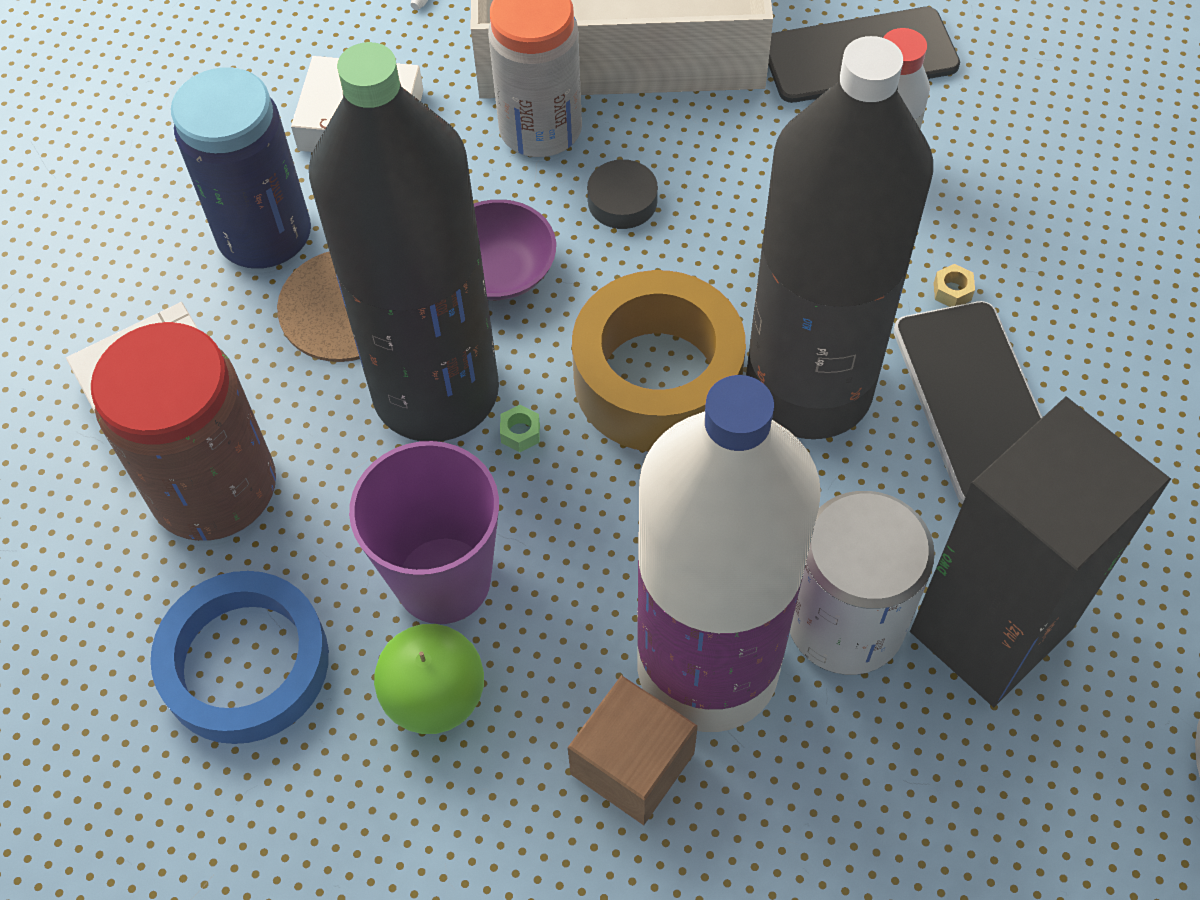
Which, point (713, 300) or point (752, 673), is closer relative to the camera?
point (752, 673)

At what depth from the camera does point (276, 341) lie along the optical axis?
3.481 feet

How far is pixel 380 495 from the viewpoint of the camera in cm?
91.2

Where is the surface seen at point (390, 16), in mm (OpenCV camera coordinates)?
(-168, -348, 1213)

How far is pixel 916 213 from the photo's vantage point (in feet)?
2.722

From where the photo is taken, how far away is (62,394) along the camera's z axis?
1042 millimetres

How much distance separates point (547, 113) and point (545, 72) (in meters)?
0.042

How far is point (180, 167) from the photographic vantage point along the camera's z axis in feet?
3.740

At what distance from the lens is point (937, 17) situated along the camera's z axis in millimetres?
1191

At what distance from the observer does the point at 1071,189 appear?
1115 mm

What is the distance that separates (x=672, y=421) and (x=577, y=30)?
0.295 meters

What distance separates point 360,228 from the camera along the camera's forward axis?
32.25 inches

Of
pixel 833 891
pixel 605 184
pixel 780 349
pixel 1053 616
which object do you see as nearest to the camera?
pixel 1053 616

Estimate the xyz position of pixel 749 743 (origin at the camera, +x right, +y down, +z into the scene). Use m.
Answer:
(0.090, 0.177, 0.911)

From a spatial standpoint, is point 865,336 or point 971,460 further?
point 971,460

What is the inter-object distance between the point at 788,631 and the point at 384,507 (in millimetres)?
258

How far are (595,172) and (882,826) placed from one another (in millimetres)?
508
